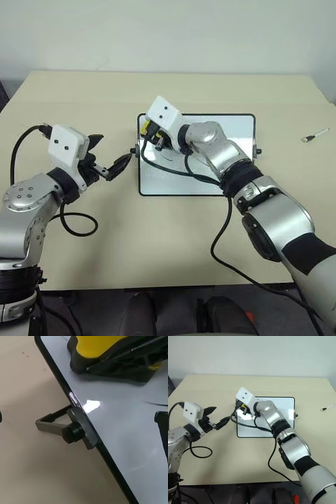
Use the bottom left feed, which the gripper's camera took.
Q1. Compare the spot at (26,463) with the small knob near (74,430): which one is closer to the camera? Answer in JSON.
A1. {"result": "small knob near (74,430)"}

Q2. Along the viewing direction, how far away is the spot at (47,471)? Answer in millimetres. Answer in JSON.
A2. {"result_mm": 249}

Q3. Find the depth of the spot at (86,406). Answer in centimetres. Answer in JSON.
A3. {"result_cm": 18.2}

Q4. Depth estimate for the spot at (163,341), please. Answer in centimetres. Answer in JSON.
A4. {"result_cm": 13.9}

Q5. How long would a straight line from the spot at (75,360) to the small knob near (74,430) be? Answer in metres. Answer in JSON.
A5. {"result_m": 0.050}

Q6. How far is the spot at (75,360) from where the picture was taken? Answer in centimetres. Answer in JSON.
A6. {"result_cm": 16.0}

